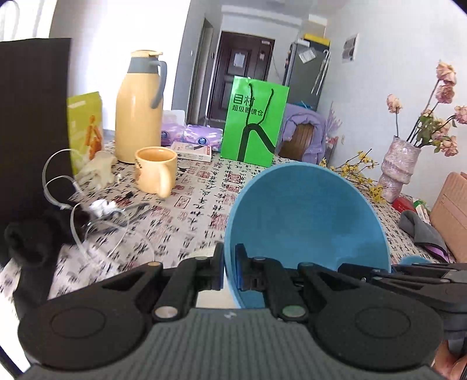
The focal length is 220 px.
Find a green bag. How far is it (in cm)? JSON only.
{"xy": [256, 104], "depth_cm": 60.6}
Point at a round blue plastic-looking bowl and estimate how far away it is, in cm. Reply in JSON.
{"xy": [297, 212], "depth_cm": 19.5}
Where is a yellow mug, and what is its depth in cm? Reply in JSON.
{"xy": [156, 162], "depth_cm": 40.4}
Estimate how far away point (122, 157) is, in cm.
53.5
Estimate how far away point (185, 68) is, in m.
2.686
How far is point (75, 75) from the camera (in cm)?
236.4
